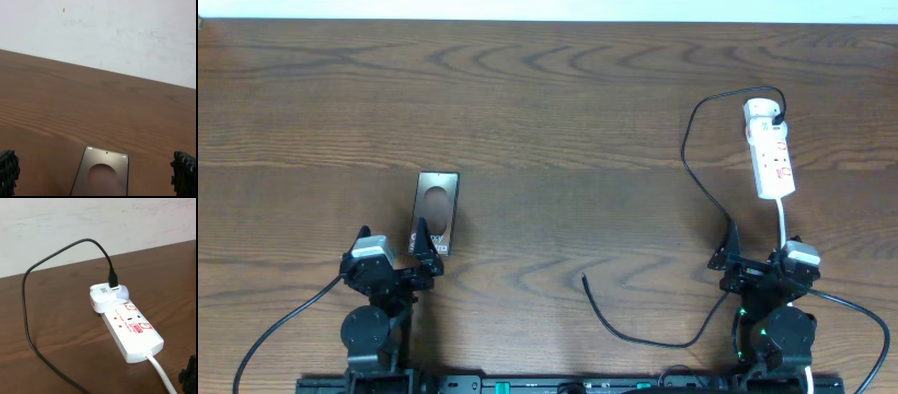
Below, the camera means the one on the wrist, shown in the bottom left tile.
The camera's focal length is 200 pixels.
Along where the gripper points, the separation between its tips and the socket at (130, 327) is 19.3 centimeters.
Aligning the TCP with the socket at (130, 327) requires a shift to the right.
